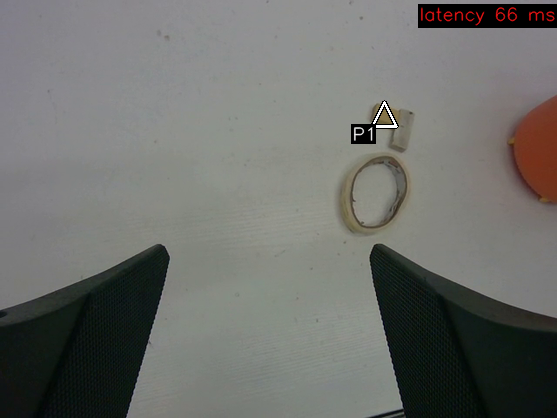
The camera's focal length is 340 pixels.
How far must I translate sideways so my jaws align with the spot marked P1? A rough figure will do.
The lateral move that lines the hand up with the spot marked P1 is 14 cm to the right.

